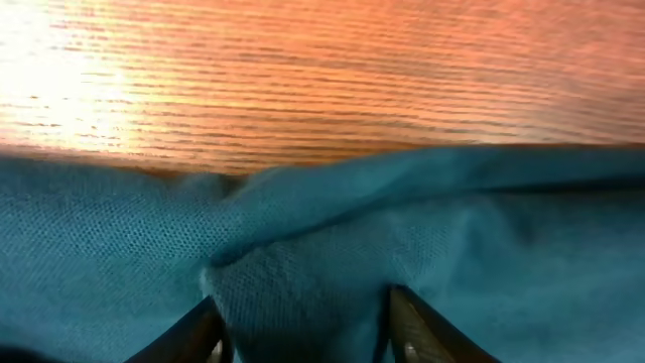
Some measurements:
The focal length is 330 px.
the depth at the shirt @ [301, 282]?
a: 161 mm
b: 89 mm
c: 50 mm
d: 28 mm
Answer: b
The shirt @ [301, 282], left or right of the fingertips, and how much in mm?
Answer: left: 5 mm
